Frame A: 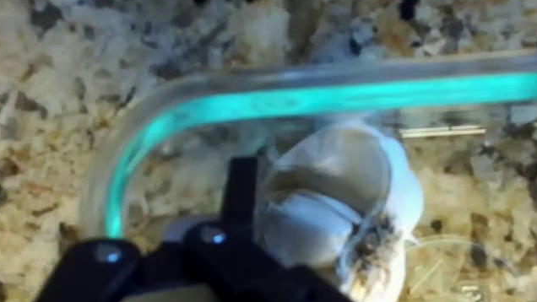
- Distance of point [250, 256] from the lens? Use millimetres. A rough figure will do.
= 113
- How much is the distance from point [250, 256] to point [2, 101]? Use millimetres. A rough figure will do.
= 108
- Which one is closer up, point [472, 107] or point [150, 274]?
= point [150, 274]
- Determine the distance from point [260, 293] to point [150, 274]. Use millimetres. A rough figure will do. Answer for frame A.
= 31
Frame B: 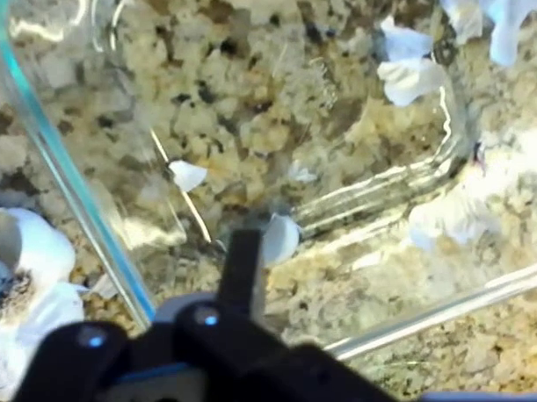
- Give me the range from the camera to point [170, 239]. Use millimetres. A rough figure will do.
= 276
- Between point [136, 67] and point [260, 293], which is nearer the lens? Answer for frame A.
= point [260, 293]
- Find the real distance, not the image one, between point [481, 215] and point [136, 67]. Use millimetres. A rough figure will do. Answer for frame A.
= 109
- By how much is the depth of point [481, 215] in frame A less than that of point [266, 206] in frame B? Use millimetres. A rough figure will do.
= 93
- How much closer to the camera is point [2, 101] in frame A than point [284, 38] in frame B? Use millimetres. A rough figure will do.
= 62
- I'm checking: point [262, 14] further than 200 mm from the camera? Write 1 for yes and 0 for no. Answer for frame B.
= 1
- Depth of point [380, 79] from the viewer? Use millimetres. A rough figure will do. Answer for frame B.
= 255
